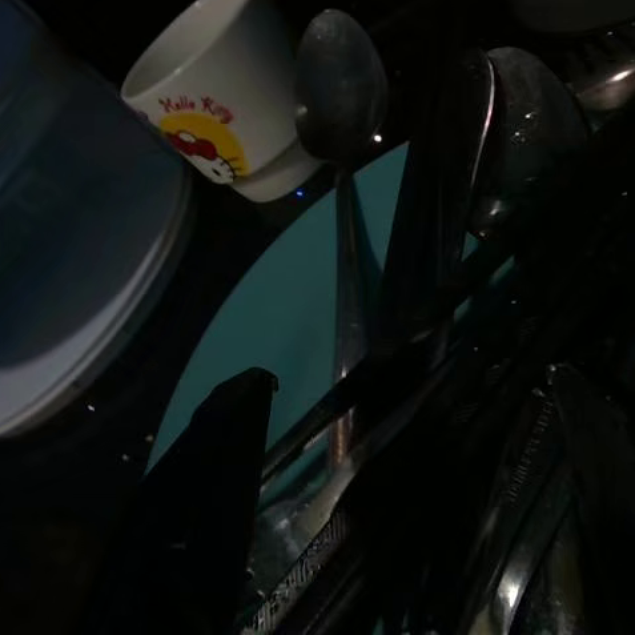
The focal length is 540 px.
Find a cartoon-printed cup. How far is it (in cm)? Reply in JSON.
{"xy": [213, 81], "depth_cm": 22.1}
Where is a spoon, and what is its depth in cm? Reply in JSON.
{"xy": [340, 85], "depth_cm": 20.3}
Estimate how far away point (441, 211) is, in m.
0.144
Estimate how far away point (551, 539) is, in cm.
9.5
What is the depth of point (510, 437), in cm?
10.4
